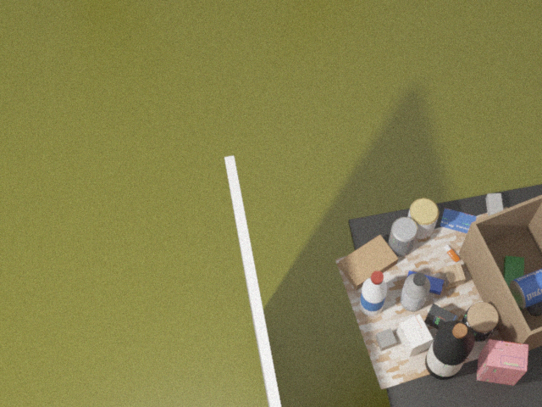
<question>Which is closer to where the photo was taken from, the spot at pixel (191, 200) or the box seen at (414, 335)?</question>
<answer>the box seen at (414, 335)</answer>
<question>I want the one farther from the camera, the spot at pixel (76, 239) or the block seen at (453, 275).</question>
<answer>the spot at pixel (76, 239)</answer>
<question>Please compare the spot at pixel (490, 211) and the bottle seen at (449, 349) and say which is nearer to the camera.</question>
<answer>the bottle seen at (449, 349)</answer>
